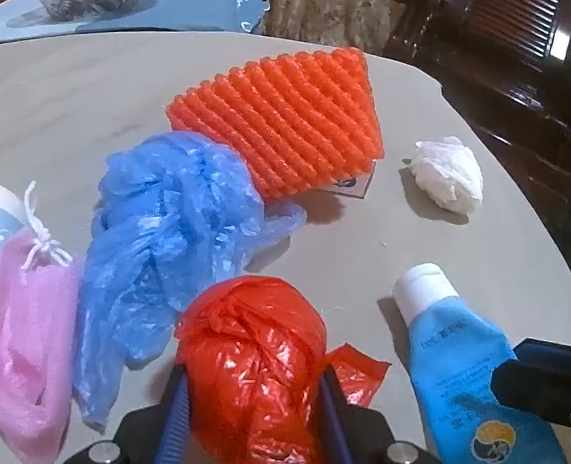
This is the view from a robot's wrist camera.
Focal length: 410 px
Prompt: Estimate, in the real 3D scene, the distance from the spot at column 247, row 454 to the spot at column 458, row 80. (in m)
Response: 1.336m

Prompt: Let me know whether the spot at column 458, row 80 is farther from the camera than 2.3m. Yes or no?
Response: No

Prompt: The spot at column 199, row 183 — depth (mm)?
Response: 168mm

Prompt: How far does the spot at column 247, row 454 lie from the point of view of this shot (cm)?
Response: 8.9cm

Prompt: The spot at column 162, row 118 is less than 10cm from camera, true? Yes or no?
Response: No

